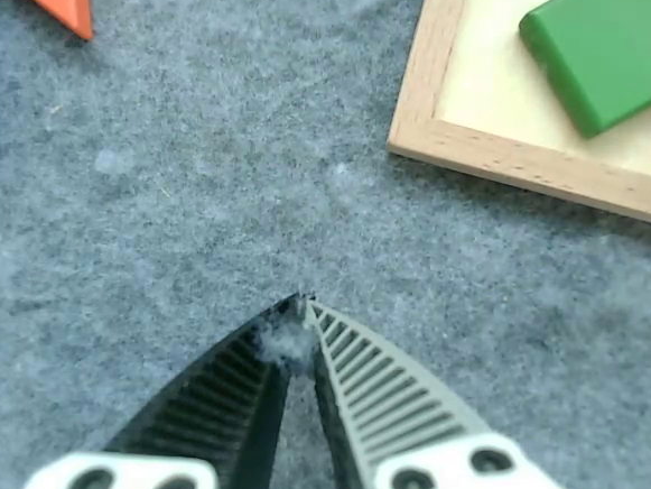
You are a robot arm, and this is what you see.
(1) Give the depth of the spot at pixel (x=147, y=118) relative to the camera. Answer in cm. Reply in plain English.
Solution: Looking through the camera, the spot at pixel (x=147, y=118) is about 13.7 cm away.
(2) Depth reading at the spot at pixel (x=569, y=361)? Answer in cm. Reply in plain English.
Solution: The camera's distance to the spot at pixel (x=569, y=361) comes out to 12.9 cm.
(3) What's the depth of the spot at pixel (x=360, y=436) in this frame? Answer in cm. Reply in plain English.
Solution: The camera sees the spot at pixel (x=360, y=436) at a depth of 8.3 cm.
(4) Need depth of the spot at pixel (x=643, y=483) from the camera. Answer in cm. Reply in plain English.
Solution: The scene depth at the spot at pixel (x=643, y=483) is 12.6 cm.
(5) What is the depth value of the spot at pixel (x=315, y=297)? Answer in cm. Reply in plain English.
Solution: The scene depth at the spot at pixel (x=315, y=297) is 13.2 cm.
